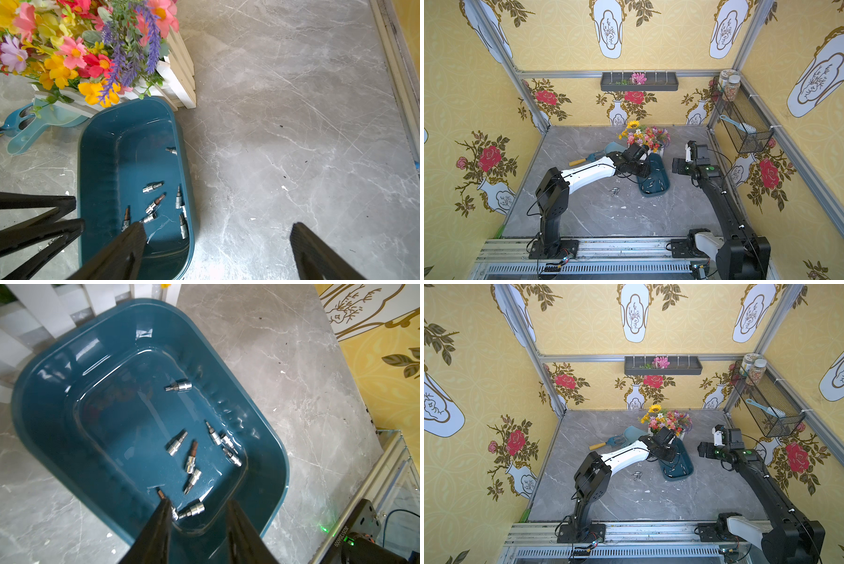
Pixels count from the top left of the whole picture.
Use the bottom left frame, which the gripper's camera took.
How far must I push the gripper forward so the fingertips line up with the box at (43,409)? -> 5.5 cm
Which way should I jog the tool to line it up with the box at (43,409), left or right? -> Left
